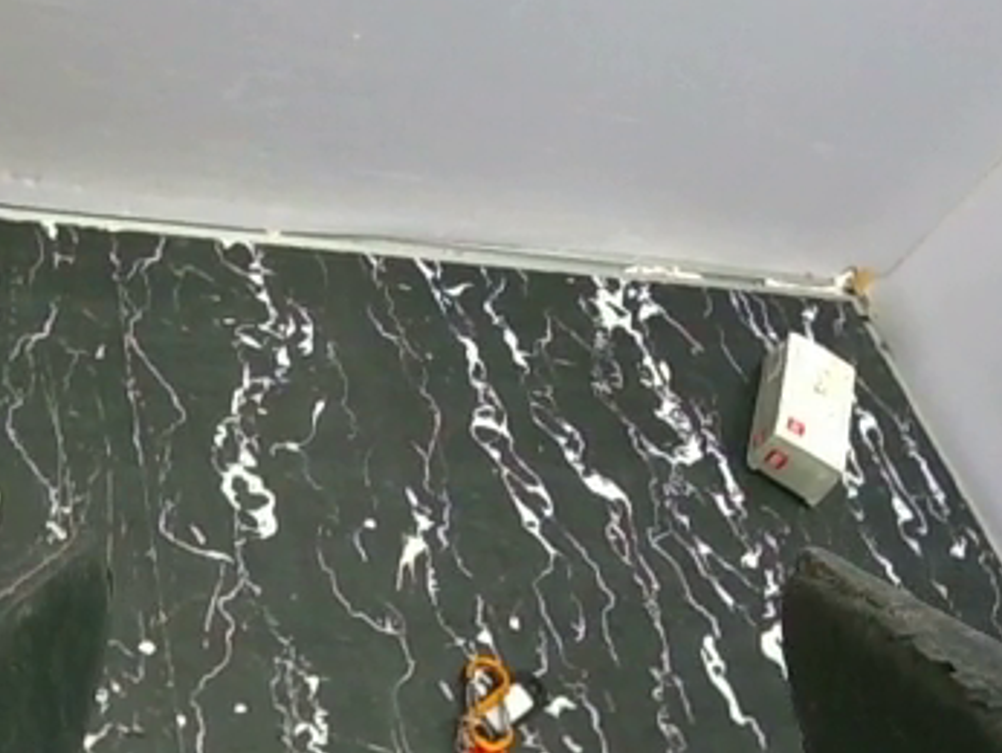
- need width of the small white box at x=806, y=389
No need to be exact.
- I'd put it at 6 centimetres.
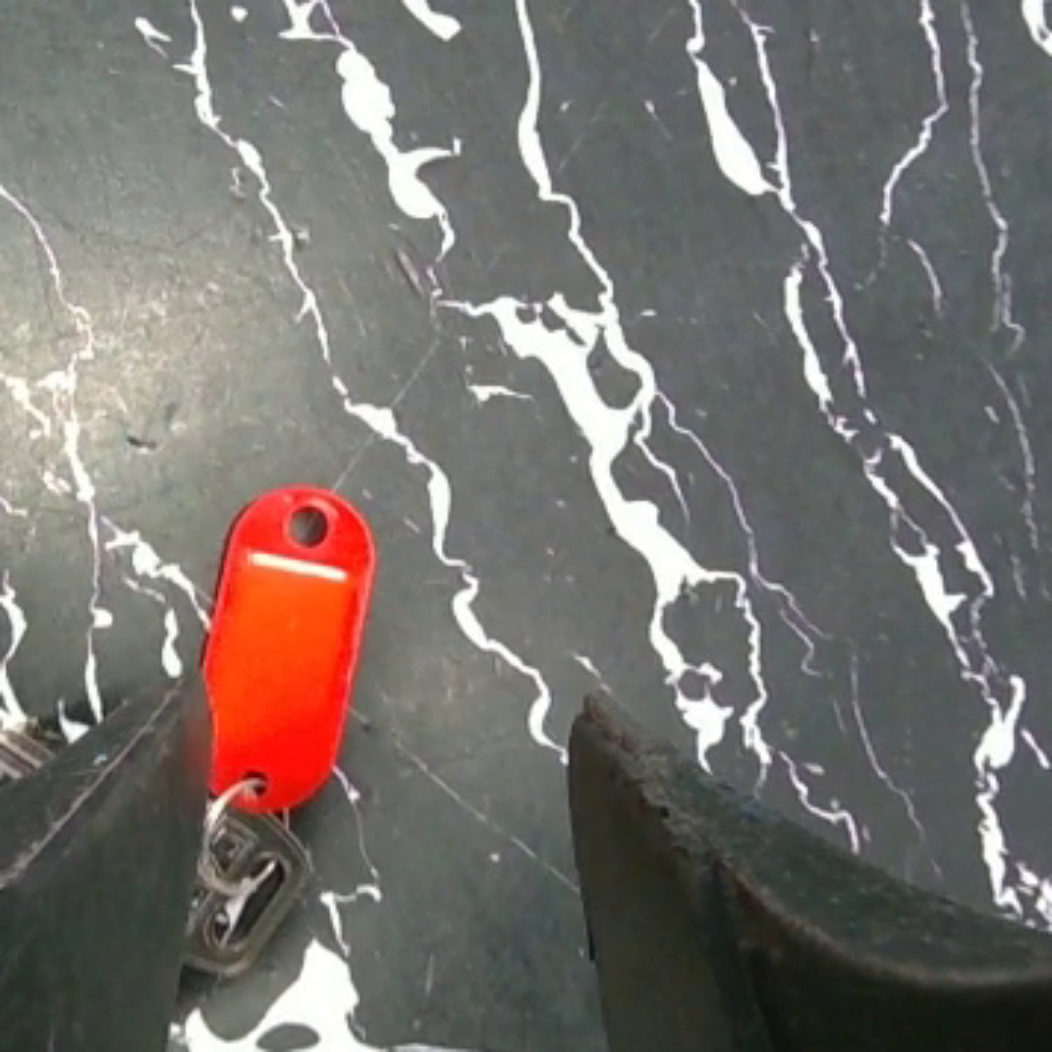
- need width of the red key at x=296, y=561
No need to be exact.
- I'd put it at 2 centimetres.
